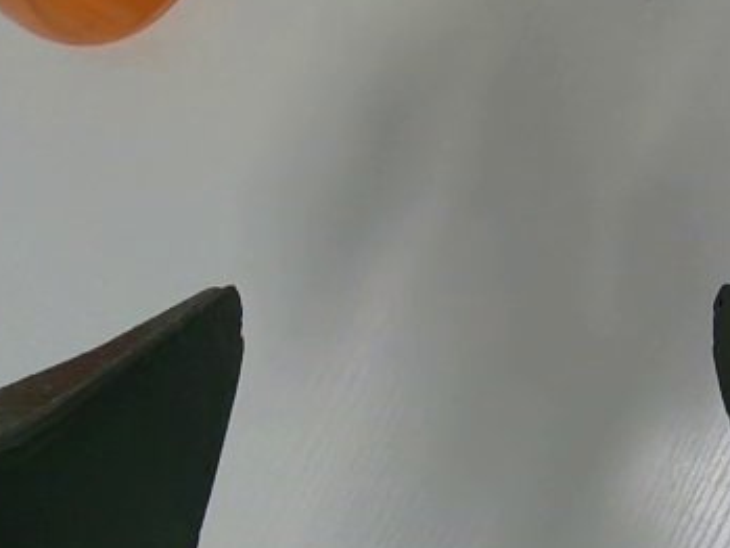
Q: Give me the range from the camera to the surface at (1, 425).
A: 9.1 cm
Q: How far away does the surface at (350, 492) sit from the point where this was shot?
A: 28.5 cm
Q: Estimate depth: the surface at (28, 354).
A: 32.8 cm
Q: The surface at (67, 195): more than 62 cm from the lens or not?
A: Nope
